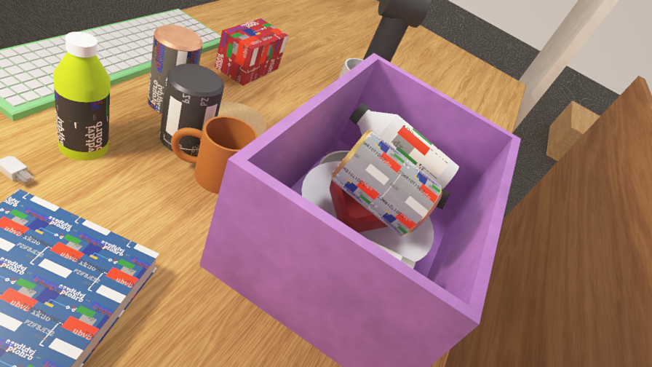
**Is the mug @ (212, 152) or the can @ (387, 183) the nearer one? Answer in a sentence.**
Of the mug @ (212, 152) and the can @ (387, 183), the lower depth value goes to the can.

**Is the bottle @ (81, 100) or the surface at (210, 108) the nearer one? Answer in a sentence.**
Of the bottle @ (81, 100) and the surface at (210, 108), the lower depth value goes to the bottle @ (81, 100).

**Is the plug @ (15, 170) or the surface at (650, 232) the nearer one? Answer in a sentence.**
Of the plug @ (15, 170) and the surface at (650, 232), the lower depth value goes to the plug @ (15, 170).

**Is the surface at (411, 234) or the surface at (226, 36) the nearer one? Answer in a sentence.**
Of the surface at (411, 234) and the surface at (226, 36), the lower depth value goes to the surface at (411, 234).

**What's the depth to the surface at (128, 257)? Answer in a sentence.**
The distance from the camera to the surface at (128, 257) is 447 mm.

